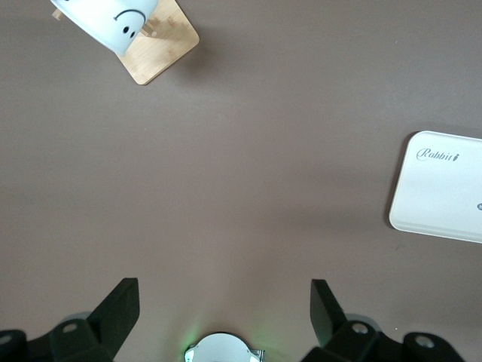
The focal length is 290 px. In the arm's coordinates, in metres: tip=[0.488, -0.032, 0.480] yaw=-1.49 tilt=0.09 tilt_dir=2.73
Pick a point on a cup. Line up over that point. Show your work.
Cup: pixel (112, 23)
Where the gripper would land: (248, 174)
Error right in the image ~ -0.145 m
Error up in the image ~ 0.218 m
Image right, in the arm's axes = (cos(yaw), sin(yaw)) = (cos(-1.49), sin(-1.49)) = (0.081, -0.997)
Image up, in the arm's axes = (-sin(yaw), cos(yaw)) = (0.997, 0.081)
Move = error right * image right + error up * image up = -0.145 * (0.081, -0.997) + 0.218 * (0.997, 0.081) = (0.206, 0.162) m
Target = tip + move = (0.488, -0.032) + (0.206, 0.162) = (0.694, 0.130) m
Length of the move = sqrt(0.206**2 + 0.162**2) = 0.262 m
Lined up before the move (within 0.02 m)? 0.262 >= 0.02, so no
